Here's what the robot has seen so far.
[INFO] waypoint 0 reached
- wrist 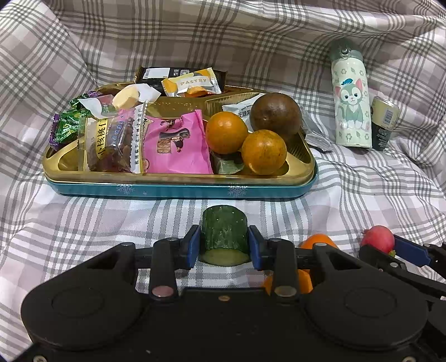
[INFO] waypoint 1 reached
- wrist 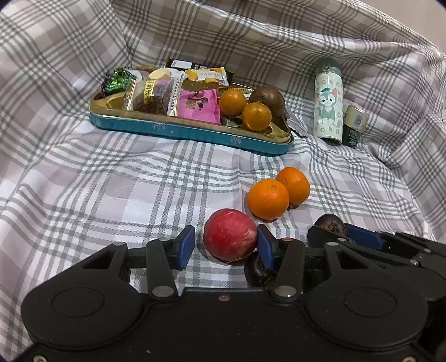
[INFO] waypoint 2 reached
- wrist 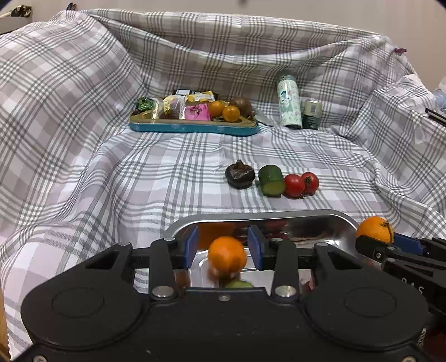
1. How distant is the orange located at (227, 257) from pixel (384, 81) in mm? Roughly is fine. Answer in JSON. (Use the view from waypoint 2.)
{"value_mm": 811}
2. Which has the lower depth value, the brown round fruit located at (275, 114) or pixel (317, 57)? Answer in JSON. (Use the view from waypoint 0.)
{"value": "brown round fruit located at (275, 114)"}
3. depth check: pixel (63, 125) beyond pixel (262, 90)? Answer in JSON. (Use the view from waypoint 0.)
{"value": false}
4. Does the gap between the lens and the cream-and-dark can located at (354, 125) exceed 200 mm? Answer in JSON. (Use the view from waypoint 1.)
{"value": true}
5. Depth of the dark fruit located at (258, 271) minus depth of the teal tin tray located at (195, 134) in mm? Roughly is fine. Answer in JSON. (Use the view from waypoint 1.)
{"value_mm": -118}
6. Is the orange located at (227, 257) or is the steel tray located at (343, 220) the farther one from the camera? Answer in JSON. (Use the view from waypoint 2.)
{"value": "steel tray"}
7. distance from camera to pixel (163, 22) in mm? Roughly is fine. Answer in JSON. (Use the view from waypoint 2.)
{"value_mm": 444}
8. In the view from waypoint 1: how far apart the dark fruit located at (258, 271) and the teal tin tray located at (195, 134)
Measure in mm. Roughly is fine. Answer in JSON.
{"value_mm": 183}
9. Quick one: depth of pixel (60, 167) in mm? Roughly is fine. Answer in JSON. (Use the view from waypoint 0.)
{"value_mm": 163}
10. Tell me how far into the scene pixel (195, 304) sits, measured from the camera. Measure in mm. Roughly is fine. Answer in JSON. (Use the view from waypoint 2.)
{"value_mm": 55}
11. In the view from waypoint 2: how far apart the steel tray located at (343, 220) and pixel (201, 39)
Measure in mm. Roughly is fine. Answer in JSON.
{"value_mm": 598}
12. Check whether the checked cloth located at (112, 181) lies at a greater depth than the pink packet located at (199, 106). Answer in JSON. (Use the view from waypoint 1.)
{"value": false}
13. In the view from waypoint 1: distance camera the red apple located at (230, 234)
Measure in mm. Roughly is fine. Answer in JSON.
{"value_mm": 136}
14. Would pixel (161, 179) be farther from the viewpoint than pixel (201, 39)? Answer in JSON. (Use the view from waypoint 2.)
{"value": false}
